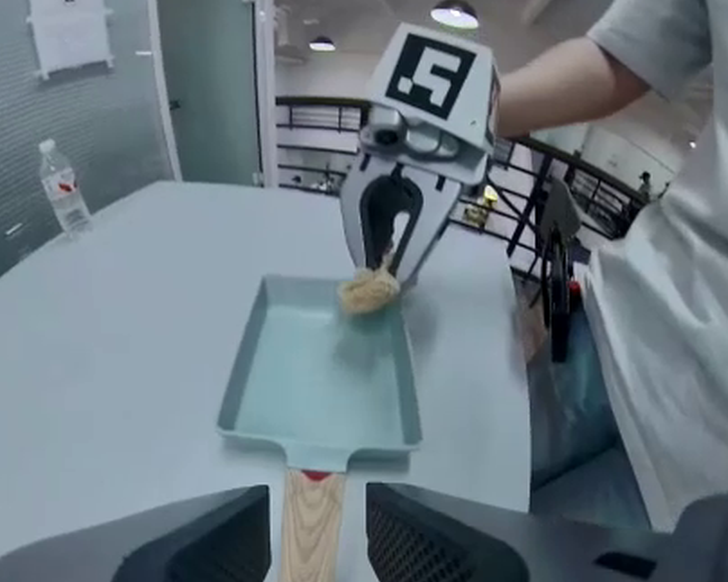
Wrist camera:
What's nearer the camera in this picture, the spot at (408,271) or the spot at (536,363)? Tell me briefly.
the spot at (408,271)
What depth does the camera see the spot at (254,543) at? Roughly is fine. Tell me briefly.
Looks like 58 mm.
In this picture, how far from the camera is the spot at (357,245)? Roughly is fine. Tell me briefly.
Maybe 247 mm.
